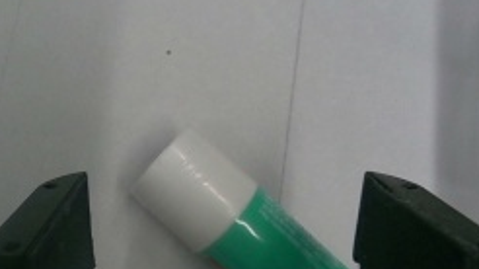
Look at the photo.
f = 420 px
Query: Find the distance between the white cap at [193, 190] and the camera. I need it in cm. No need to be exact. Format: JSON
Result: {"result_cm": 11}
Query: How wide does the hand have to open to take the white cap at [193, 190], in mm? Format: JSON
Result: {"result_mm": 25}
